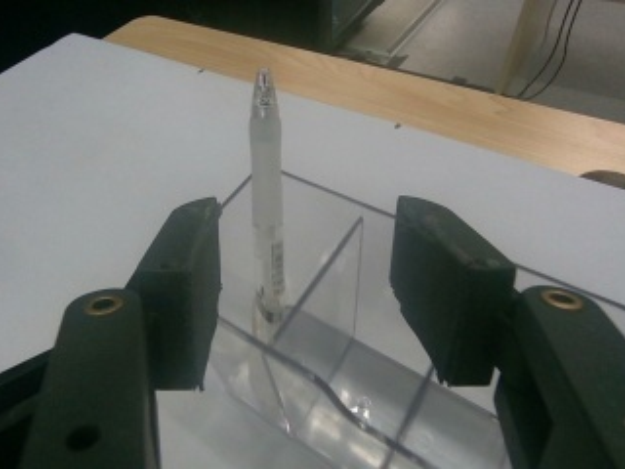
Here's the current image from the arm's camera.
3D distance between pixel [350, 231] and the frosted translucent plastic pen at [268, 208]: 3.1 cm
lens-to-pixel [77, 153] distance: 33.3 cm
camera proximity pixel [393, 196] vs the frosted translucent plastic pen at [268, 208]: the frosted translucent plastic pen at [268, 208]
